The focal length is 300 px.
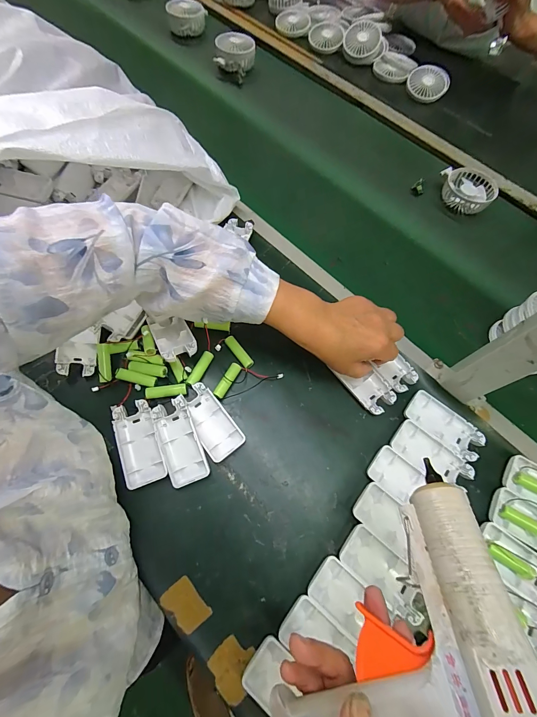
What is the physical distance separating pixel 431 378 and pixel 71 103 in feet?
1.76

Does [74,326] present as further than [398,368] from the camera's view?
No

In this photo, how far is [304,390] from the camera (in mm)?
403

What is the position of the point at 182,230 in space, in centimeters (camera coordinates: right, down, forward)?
(-8.1, -12.1, 29.0)

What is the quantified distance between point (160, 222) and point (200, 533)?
323 millimetres

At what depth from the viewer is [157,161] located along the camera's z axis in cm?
38.5

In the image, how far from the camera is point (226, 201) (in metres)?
0.49

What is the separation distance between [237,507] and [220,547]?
43 mm

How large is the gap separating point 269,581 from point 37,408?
0.915 feet

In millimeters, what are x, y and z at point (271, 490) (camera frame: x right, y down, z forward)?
(3, 154, 357)

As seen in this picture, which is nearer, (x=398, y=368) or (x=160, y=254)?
(x=160, y=254)

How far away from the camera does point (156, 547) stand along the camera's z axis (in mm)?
324

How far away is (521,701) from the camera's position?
0.503ft

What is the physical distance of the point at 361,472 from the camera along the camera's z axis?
0.36m

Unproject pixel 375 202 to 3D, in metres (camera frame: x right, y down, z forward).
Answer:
(0.194, -0.282, 0.551)

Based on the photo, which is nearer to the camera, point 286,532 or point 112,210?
point 112,210

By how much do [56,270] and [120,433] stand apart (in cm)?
21.0

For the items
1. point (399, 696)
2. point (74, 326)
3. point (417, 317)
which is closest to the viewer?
point (399, 696)

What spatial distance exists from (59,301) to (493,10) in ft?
3.15

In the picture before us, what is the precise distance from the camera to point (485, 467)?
0.37 meters

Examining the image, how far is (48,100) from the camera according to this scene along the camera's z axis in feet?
1.07

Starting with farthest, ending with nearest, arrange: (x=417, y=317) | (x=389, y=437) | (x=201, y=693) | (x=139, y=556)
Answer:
1. (x=201, y=693)
2. (x=417, y=317)
3. (x=389, y=437)
4. (x=139, y=556)

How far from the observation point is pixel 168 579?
1.039 ft
